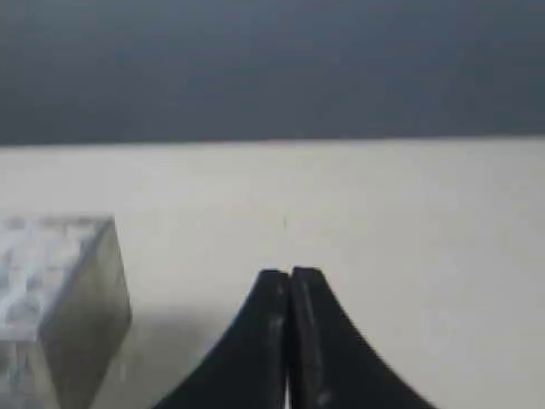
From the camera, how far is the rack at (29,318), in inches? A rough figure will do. 12 in
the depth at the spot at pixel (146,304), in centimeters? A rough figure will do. 44 cm
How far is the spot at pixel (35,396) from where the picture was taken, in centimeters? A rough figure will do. 33 cm
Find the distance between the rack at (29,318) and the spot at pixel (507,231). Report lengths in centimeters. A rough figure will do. 37 cm
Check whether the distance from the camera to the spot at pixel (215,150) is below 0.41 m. no
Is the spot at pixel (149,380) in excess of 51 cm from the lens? no
